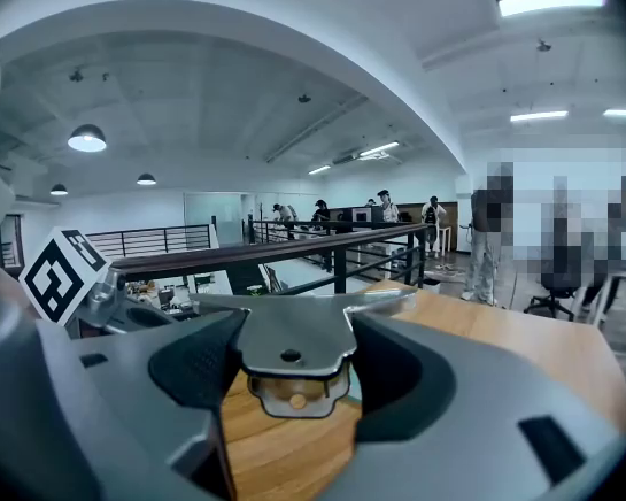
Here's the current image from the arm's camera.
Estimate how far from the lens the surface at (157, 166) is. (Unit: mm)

Maybe 3394 millimeters.

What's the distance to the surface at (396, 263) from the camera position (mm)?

2260 millimeters or so.

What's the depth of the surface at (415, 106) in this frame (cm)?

Looks like 127.2 centimeters.

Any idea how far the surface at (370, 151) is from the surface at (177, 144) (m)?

I'd say 5.356 meters.

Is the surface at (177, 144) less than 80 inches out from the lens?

Nope

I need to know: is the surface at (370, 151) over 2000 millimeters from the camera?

Yep

